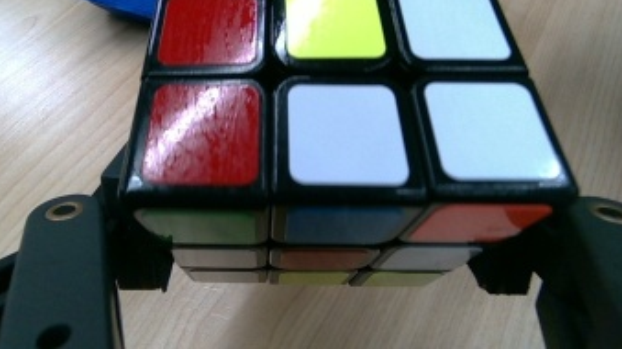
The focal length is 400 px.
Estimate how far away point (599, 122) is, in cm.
17.6
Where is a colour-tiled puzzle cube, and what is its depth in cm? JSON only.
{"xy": [342, 155], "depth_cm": 5.5}
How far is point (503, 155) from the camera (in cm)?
5.5
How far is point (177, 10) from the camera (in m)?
0.067
